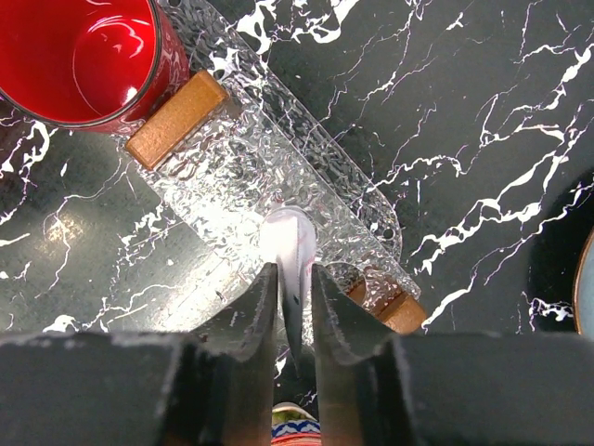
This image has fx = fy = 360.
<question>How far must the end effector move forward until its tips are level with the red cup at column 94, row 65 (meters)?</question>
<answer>0.16 m</answer>
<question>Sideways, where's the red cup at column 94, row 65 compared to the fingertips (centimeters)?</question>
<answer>14 cm left</answer>
